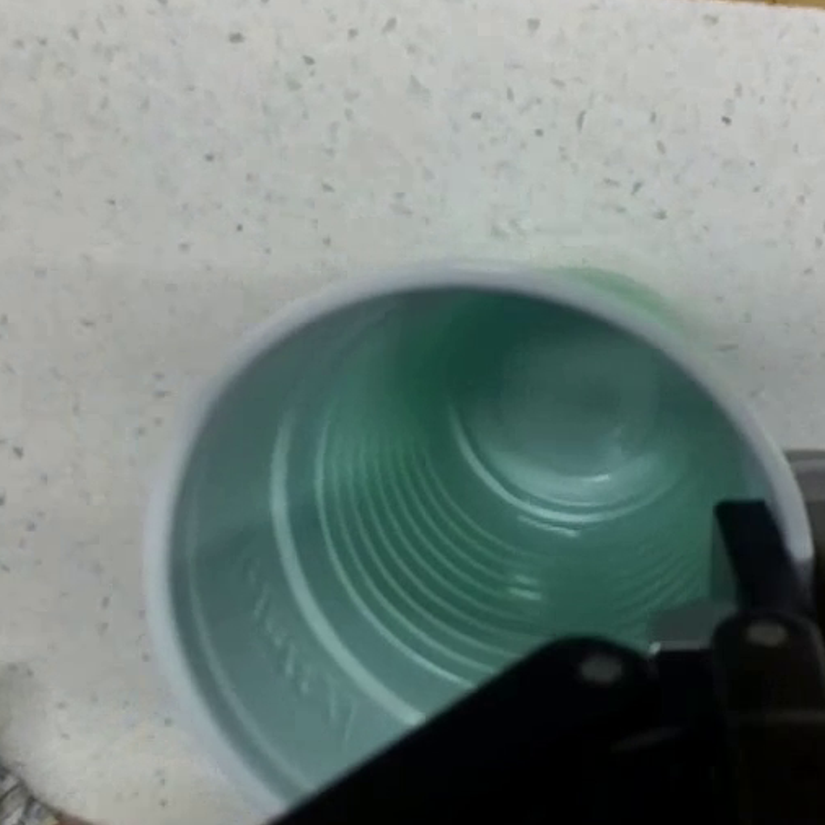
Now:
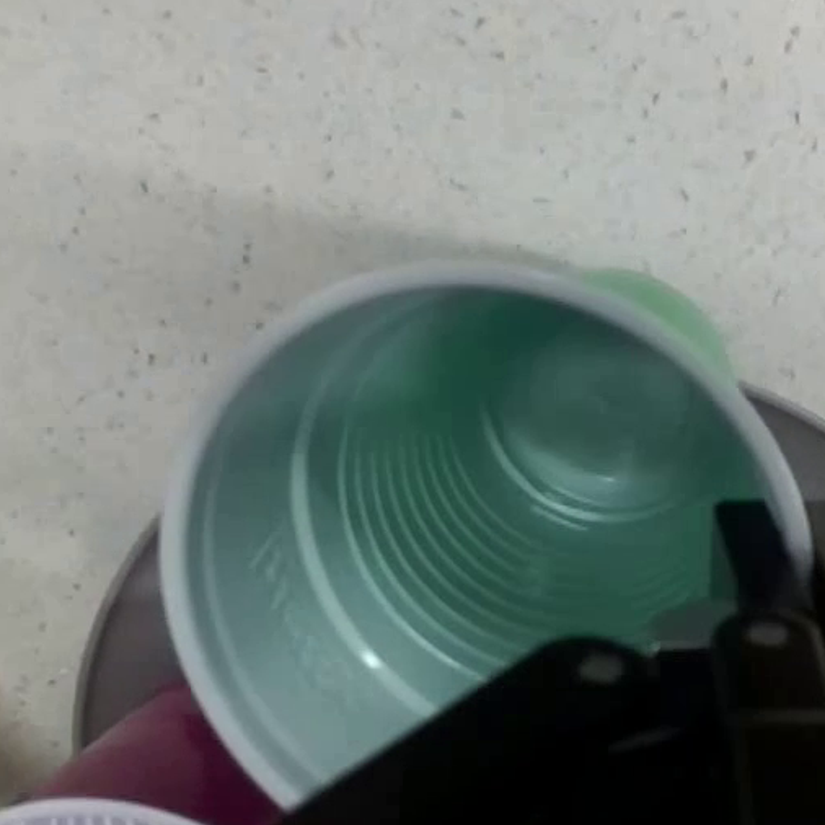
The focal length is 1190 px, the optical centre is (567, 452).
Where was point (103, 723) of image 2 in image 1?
out of view
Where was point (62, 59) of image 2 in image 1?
[232, 304]
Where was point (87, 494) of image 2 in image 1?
hidden
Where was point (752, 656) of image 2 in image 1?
on the gripper
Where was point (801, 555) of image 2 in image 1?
on the gripper
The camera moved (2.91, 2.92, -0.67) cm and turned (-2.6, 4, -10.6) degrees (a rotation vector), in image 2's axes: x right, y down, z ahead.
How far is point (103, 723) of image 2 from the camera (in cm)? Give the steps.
Match in image 1: out of view, so can't triangulate
Estimated depth ≈ 33.4 cm
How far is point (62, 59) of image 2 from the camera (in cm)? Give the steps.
Match in image 1: (232, 304)
Lens distortion: small
With the camera's turn undone = (232, 304) rotated by (2.6, -4, 10.6) degrees = (177, 176)
Parallax in y = 176 − 59 = 117 px
Pixels from centre = 176 − 452 = -276 px
Depth = (focal length × move down − pixels from centre × move ahead) / parallax = (1190 × 2.92 − (-276) × (-0.67)) / 117 = (3474.8 − 184.92) / 117 = 3289.88 / 117 = 28.1 cm
